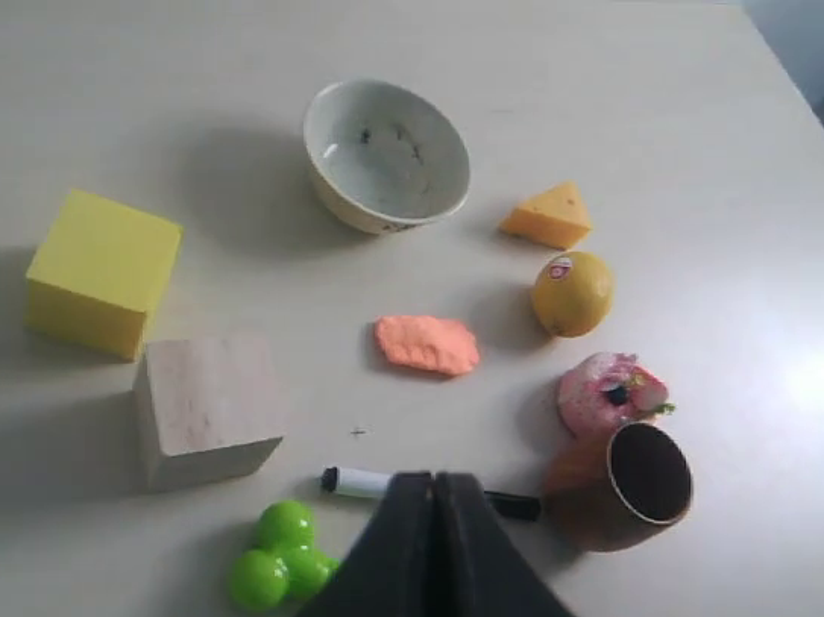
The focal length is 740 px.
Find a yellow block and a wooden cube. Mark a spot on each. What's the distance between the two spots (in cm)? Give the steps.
Yellow block: pixel (99, 272), depth: about 38.3 cm
Wooden cube: pixel (211, 417), depth: about 37.2 cm
Gap in the image plane: about 9.4 cm
Depth gap = 38.3 - 37.2 = 1.1 cm
Total distance = sqrt(gap in the image plane^2 + depth gap^2) = sqrt(9.4^2 + 1.1^2) = 9.5 cm
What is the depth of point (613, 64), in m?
0.780
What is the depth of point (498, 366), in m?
0.540
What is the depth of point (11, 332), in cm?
40.9
